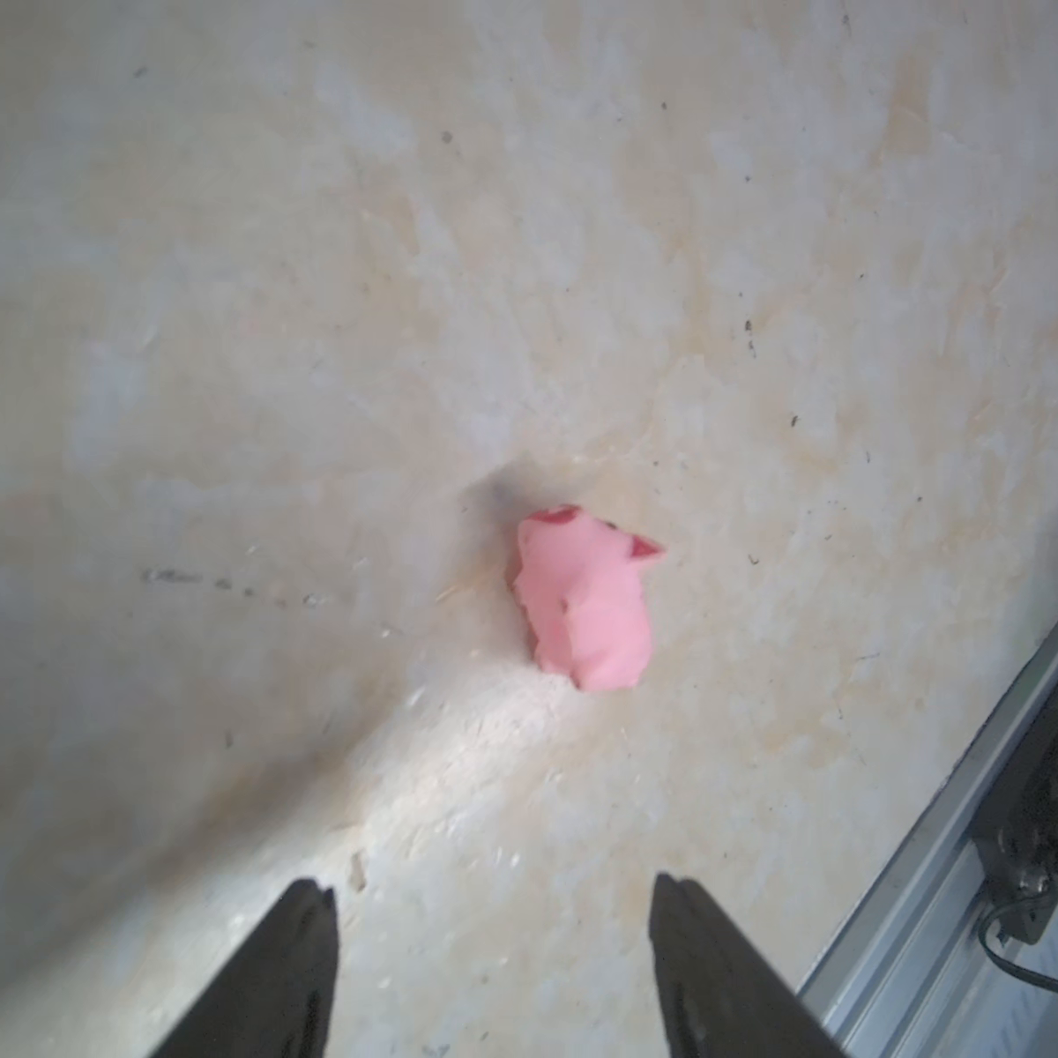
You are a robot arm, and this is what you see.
Would you mind estimating how wide the pink pig is, in metres? A rough figure will do.
0.03

how far away is the pink pig from the camera in this shot
[metres] A rough figure will do.
0.13

